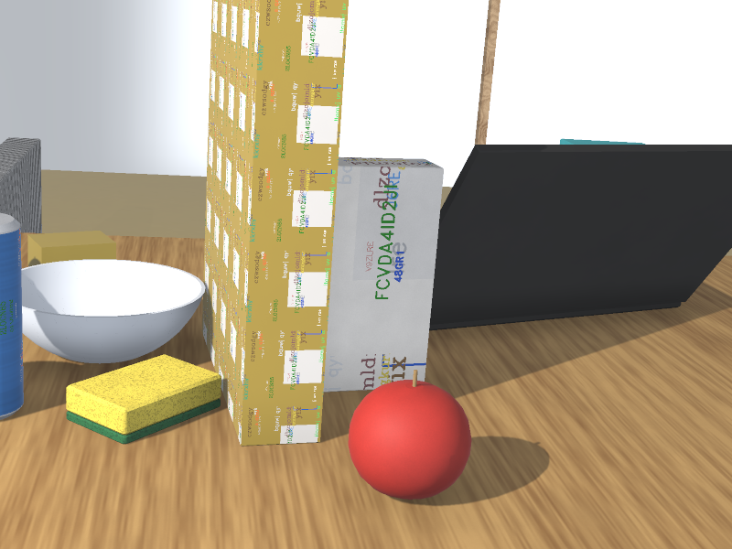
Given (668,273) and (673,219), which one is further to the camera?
(668,273)

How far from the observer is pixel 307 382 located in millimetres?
685

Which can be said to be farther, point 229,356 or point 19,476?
point 229,356

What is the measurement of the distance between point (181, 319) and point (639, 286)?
46.4cm

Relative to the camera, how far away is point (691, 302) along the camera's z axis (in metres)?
1.104

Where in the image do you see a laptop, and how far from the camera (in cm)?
(579, 231), 90.3 cm

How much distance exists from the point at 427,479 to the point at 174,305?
354 mm

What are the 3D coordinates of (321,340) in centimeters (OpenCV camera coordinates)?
(-2.9, 4.3, 67.9)

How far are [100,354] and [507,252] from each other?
0.348 metres

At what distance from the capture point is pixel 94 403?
68.5 cm

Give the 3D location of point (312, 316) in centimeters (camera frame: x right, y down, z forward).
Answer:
(-3.5, 2.7, 67.3)

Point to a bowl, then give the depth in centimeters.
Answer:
(106, 298), 89.9 centimeters

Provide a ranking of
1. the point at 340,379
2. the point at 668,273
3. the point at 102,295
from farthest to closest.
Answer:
the point at 668,273, the point at 102,295, the point at 340,379

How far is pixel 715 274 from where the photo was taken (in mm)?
1232

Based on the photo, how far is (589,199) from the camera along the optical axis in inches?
34.24

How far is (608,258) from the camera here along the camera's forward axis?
0.957 metres

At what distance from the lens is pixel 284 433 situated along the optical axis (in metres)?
0.691

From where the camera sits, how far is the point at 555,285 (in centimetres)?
96.5

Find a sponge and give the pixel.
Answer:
(143, 398)

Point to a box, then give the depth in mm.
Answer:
[382, 271], 773 mm

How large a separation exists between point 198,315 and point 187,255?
21.0 cm
